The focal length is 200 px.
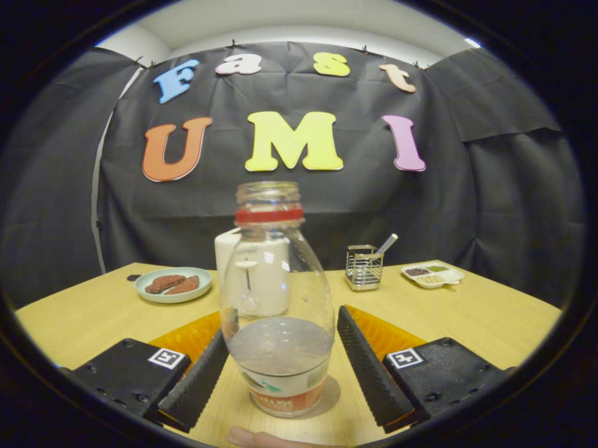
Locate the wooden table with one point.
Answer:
(88, 318)

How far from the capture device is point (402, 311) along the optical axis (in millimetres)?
322

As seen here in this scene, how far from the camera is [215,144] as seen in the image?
0.658 metres

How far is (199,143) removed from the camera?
0.654m

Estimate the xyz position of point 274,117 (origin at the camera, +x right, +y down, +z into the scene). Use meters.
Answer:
(-0.086, -0.467, 0.674)

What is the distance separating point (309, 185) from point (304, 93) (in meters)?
0.485

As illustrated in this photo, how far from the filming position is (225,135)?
26.04 inches

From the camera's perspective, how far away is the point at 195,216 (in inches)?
25.50

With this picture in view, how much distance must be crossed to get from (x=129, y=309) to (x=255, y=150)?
26.13 inches

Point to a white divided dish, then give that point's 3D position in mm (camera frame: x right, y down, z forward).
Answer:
(434, 274), at (371, 152, 450)

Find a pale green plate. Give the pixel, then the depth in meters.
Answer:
[173,285], 0.413 meters

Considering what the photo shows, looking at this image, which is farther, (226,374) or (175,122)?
(175,122)

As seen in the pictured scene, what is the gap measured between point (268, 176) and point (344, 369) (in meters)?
0.638

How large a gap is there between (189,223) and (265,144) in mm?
421

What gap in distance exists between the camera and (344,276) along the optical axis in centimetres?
53.8

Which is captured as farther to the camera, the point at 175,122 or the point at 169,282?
the point at 175,122

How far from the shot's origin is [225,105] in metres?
0.664

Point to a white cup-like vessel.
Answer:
[232, 274]

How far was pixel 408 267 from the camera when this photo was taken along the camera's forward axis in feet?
1.759

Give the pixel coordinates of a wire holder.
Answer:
[364,269]

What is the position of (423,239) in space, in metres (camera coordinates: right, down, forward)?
(0.494, 0.067, 0.702)
